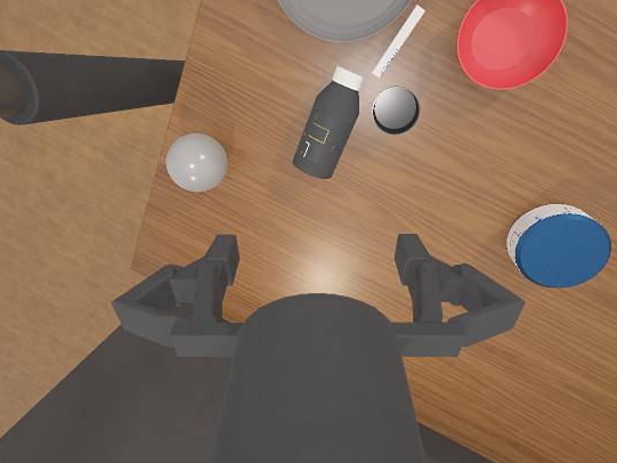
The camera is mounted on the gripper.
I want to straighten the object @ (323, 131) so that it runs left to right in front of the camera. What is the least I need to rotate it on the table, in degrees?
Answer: 69 deg
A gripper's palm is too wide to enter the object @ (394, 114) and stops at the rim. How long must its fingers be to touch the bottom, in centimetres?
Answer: 3 cm
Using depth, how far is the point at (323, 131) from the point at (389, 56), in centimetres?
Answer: 9 cm
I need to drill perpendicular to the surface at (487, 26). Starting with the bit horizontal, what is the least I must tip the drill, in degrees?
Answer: 90 deg
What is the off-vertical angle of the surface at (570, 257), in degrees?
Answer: 90 deg
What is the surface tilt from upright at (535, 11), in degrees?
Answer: 51 deg
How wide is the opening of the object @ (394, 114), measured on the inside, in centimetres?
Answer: 4 cm
